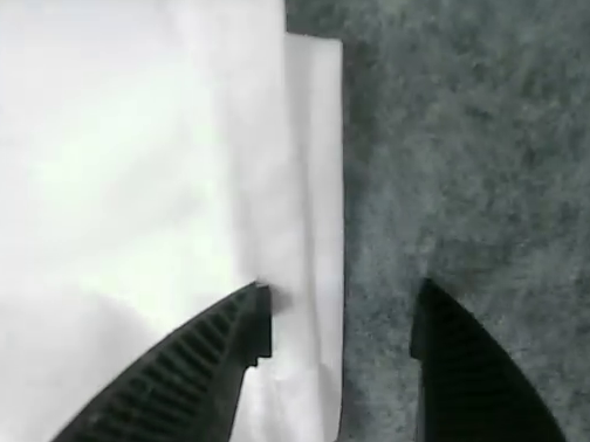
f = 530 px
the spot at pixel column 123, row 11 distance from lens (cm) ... 10
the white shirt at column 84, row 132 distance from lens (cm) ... 11
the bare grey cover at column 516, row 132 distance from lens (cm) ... 10
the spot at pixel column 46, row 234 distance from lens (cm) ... 12
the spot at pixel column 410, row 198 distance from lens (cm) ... 11
